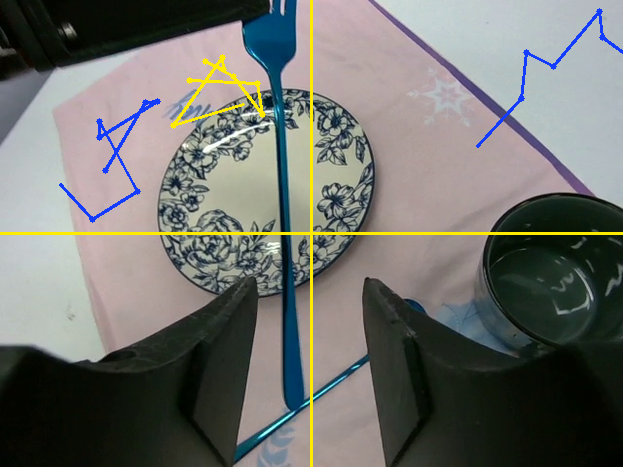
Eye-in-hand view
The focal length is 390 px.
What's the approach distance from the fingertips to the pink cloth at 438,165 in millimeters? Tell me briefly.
Close to 183 millimeters.
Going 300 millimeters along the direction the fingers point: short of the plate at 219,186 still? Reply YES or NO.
NO.
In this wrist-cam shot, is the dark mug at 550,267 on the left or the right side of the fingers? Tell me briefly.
Right for the dark mug at 550,267.
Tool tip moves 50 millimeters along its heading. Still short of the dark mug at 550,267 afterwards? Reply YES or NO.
YES.
